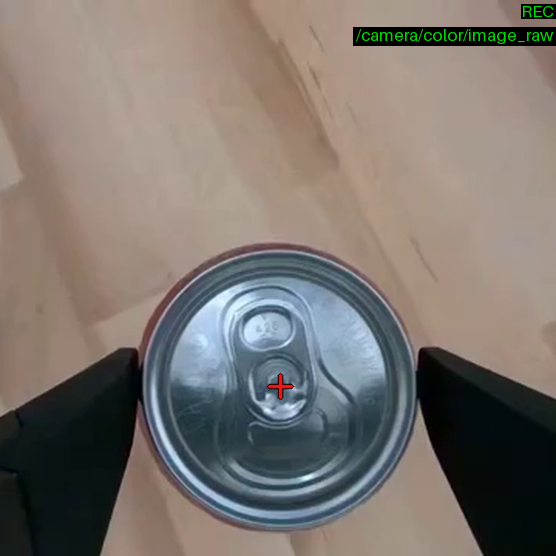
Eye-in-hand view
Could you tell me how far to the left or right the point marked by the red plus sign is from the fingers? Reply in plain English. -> Maybe 0.1 in left.
